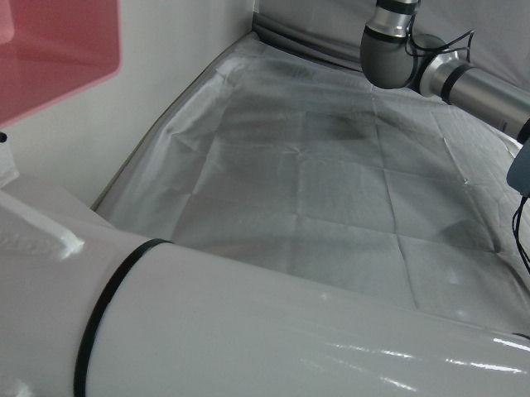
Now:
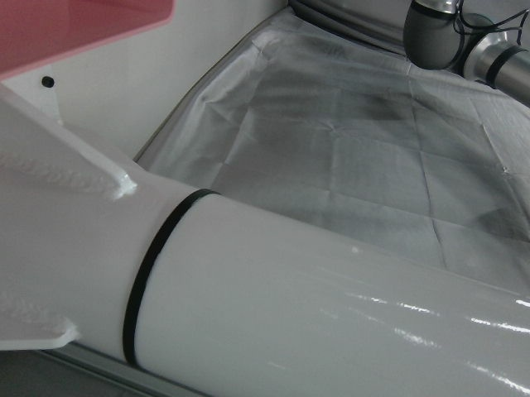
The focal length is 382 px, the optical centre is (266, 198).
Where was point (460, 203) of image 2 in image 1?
[424, 217]
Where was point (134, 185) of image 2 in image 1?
[81, 243]
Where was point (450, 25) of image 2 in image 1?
[402, 48]
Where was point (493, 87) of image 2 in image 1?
[448, 102]
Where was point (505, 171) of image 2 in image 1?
[466, 183]
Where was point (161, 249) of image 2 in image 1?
[107, 306]
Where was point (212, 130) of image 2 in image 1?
[179, 161]
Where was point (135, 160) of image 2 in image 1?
[99, 200]
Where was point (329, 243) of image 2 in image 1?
[272, 285]
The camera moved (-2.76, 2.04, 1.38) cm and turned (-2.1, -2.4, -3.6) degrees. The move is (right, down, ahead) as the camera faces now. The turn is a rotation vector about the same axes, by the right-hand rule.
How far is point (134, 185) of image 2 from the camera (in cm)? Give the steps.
In image 1: (81, 243)
Lens distortion: small
Without the rotation = (81, 243) rotated by (2.1, 2.4, 3.6) degrees = (99, 217)
Shift in x = 99 - 134 = -35 px
Pixels from centre = 99 - 266 = -167 px
Depth = (focal length * move right - pixels from centre * move ahead) / shift = (382 * (-2.76) - (-167) * 1.38) / (-35) = (-1054.32 - (-230.46)) / (-35) = -823.86 / (-35) = 23.5 cm
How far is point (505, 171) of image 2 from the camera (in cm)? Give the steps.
In image 1: (466, 183)
Lens distortion: small
Without the rotation = (466, 183) rotated by (2.1, 2.4, 3.6) degrees = (488, 182)
Shift in x = 488 - 505 = -17 px
Pixels from centre = 488 - 266 = 222 px
Depth = (focal length * move right - pixels from centre * move ahead) / shift = (382 * (-2.76) - 222 * 1.38) / (-17) = (-1054.32 - 306.36) / (-17) = -1360.68 / (-17) = 80.0 cm
